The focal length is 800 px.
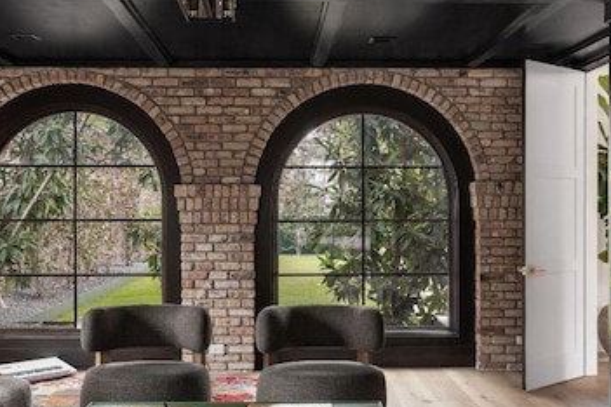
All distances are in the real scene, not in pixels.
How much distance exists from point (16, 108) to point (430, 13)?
3.60m

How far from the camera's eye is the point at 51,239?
268 inches

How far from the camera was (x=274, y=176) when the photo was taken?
667 cm

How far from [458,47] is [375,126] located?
1.23m

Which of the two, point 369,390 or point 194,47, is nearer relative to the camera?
point 369,390

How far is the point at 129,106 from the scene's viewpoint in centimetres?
665

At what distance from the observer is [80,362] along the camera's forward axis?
260 inches

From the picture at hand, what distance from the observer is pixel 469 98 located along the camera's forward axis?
6704 millimetres

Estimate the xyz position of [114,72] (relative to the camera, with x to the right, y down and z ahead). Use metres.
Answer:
(-1.59, -1.09, 6.58)

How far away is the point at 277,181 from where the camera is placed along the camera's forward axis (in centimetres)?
669

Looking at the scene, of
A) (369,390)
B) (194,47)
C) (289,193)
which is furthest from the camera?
(289,193)

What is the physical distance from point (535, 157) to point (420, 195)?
1277 millimetres

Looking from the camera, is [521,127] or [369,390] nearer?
[369,390]

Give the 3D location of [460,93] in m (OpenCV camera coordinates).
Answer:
(1.30, -0.93, 6.69)

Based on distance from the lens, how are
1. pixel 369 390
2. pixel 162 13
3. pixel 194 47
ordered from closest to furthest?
pixel 369 390
pixel 162 13
pixel 194 47

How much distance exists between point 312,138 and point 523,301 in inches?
97.2

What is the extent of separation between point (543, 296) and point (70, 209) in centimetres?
394

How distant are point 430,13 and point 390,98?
172 centimetres

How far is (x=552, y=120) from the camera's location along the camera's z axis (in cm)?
616

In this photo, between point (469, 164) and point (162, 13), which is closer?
point (162, 13)

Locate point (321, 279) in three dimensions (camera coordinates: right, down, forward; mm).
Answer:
(141, 687, 7227)

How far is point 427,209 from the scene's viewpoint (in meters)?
7.03

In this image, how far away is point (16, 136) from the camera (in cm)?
681
